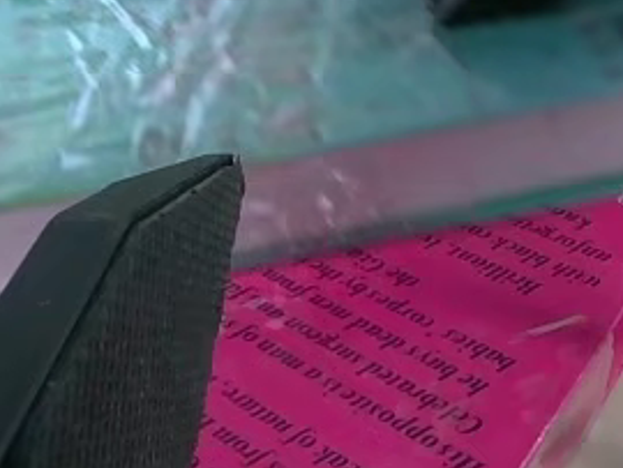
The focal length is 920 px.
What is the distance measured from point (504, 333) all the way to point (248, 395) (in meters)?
0.051

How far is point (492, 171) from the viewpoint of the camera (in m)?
0.199

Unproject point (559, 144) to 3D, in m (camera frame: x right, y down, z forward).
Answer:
(0.054, -0.019, 0.194)

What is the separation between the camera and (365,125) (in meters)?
0.194

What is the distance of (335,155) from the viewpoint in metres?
0.193

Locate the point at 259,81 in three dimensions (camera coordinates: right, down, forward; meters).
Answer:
(-0.012, -0.035, 0.210)

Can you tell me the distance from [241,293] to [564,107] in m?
0.080

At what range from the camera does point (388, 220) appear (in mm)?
205

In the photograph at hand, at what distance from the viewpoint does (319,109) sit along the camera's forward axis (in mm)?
201

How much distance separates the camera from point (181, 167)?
0.098 meters

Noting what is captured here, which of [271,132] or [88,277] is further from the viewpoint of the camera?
[271,132]

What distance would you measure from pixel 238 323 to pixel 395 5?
86 mm

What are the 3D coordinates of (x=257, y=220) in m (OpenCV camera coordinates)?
(-0.011, -0.003, 0.203)

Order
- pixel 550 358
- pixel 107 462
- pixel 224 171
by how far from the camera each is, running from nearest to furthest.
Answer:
pixel 107 462
pixel 224 171
pixel 550 358

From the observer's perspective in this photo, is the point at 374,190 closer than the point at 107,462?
No

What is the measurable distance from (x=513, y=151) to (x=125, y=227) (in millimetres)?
130

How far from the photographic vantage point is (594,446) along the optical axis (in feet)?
0.630

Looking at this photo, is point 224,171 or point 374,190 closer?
point 224,171

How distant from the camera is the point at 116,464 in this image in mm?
73

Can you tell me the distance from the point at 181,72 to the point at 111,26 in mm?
30

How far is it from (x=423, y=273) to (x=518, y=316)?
2.3 centimetres

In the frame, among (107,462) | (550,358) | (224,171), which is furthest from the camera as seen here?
(550,358)

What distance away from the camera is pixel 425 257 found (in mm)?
201
